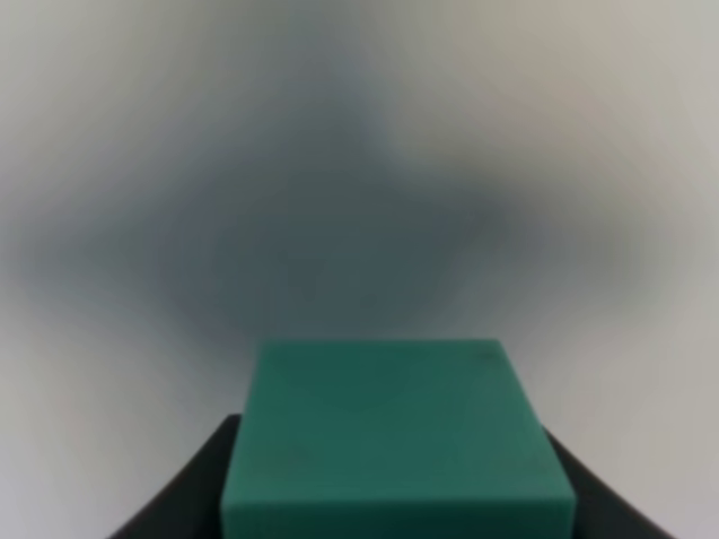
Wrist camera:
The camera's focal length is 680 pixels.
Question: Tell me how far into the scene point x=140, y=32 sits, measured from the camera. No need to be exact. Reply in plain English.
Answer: 12 centimeters.

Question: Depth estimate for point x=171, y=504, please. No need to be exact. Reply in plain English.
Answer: Depth: 9 centimeters.

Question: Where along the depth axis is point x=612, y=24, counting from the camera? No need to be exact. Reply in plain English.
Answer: Looks like 13 centimeters.

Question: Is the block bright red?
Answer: No, it's dark green.

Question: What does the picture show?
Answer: A dark green block sits between black parts at the bottom edge, in front of a very blurry pale background with a dark grey patch.

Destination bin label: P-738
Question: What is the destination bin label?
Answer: The destination bin label is P-738.

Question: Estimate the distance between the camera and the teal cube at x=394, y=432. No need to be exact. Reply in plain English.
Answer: Roughly 10 centimeters from the viewpoint.

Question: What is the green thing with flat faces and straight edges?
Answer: It is a block.

